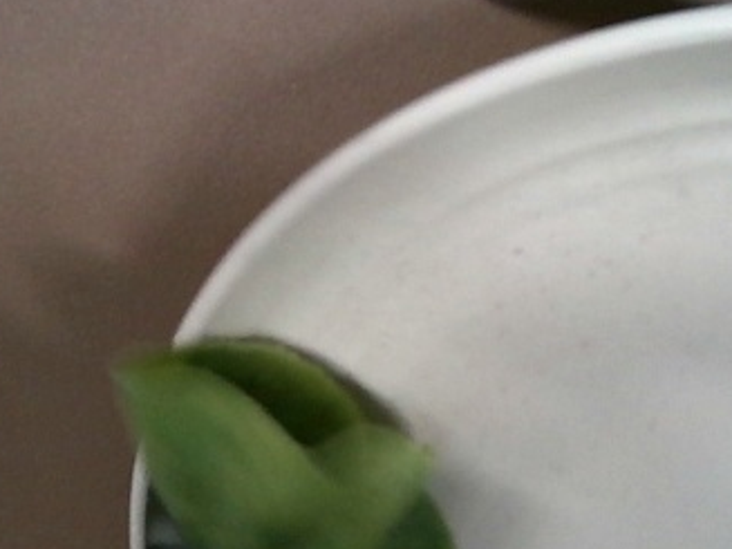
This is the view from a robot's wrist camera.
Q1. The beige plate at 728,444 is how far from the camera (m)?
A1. Seen from the camera, the beige plate at 728,444 lies at a depth of 0.149 meters.

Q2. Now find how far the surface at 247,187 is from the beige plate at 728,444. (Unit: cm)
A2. The direct distance between the beige plate at 728,444 and the surface at 247,187 works out to 9.2 centimeters.

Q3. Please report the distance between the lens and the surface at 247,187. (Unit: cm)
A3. From where the picture was taken, the surface at 247,187 is about 13.6 centimeters away.

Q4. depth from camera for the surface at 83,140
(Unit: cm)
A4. Looking through the camera, the surface at 83,140 is about 13.3 centimeters away.

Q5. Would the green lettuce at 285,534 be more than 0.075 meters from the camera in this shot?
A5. yep

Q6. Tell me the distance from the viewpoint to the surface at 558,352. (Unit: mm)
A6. Looking through the camera, the surface at 558,352 is about 145 millimeters away.

